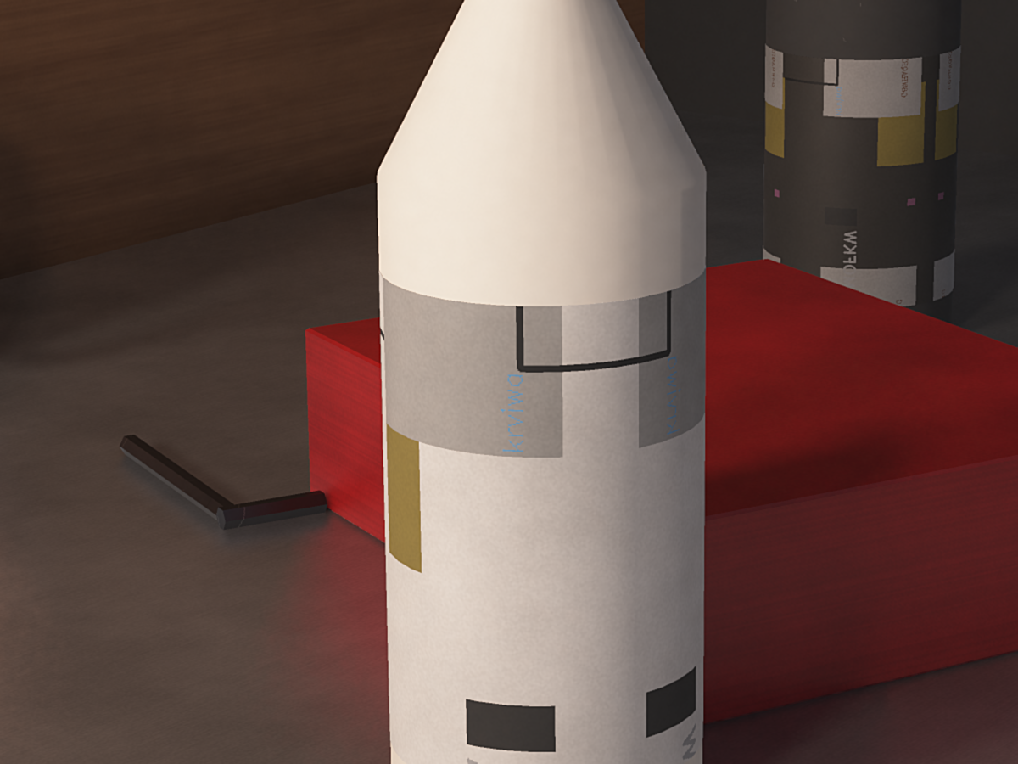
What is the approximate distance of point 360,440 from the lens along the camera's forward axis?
83.0 cm

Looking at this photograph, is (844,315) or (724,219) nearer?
(844,315)

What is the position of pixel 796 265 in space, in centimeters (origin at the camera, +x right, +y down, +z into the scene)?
(9.6, -3.9, 101.2)

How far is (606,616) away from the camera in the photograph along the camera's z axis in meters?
0.62

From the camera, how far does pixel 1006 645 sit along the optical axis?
0.74 metres

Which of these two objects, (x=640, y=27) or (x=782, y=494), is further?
(x=640, y=27)

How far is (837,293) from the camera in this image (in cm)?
88.2

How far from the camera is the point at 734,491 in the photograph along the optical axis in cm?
70.5

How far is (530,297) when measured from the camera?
1.959 ft

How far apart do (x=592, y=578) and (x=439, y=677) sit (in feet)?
0.13

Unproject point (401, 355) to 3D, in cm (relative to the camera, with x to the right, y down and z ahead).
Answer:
(-2.2, -0.5, 61.7)

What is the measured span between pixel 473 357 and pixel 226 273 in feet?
1.75

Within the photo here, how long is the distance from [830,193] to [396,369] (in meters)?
0.40

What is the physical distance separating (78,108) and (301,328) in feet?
0.53

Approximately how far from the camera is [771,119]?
1.01 metres

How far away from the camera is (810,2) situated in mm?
986

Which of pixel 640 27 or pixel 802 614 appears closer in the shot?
pixel 802 614
